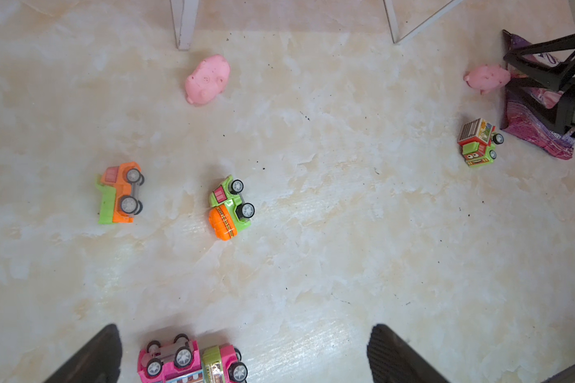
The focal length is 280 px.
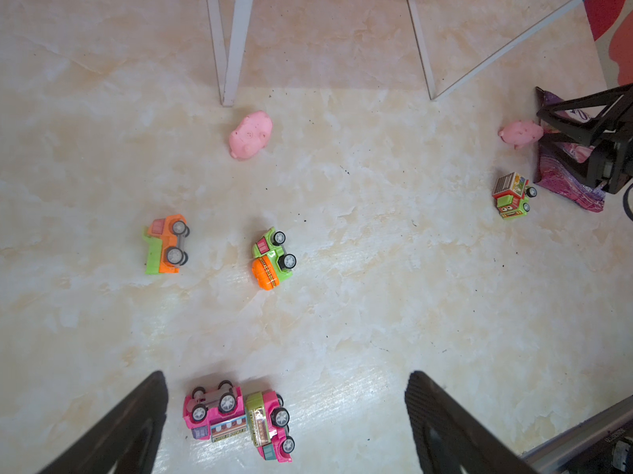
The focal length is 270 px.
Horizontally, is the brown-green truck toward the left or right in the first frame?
Right
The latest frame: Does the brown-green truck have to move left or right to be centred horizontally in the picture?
Left
